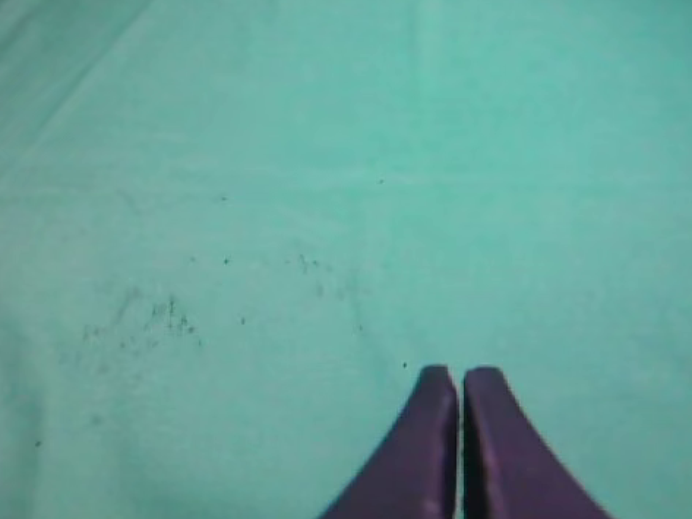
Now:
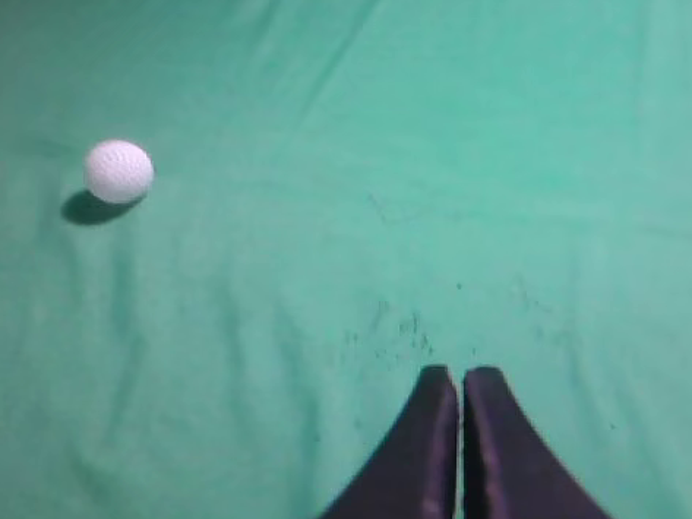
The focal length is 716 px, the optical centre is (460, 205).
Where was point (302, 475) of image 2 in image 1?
[17, 490]
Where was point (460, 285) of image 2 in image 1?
[227, 260]
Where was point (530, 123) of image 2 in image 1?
[304, 107]
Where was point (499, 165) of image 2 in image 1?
[271, 146]
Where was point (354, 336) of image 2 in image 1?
[94, 330]
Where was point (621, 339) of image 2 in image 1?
[408, 282]
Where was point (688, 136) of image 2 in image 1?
[464, 102]
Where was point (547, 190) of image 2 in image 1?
[325, 162]
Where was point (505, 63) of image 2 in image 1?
[276, 60]
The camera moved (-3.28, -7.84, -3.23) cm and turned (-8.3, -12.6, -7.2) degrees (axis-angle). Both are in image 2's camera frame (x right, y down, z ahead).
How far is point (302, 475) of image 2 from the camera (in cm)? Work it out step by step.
In image 1: (17, 490)
Lens distortion: small
Without the rotation = (17, 490) rotated by (8.3, 12.6, 7.2) degrees = (202, 314)
Shift in y = 314 - 475 = -161 px
Pixels from centre = 314 - 205 = 109 px
Depth = (focal length · move down - pixels from centre · move ahead) / shift = (716 · (-7.84) - 109 · (-3.23)) / (-161) = (-5613.44 - (-352.07)) / (-161) = -5261.37 / (-161) = 32.7 cm
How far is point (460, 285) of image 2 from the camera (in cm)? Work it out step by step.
In image 1: (227, 260)
Lens distortion: small
Without the rotation = (227, 260) rotated by (8.3, 12.6, 7.2) degrees = (393, 137)
Shift in y = 137 - 285 = -148 px
Pixels from centre = 137 - 205 = -68 px
Depth = (focal length · move down - pixels from centre · move ahead) / shift = (716 · (-7.84) - (-68) · (-3.23)) / (-148) = (-5613.44 - 219.64) / (-148) = -5833.08 / (-148) = 39.4 cm
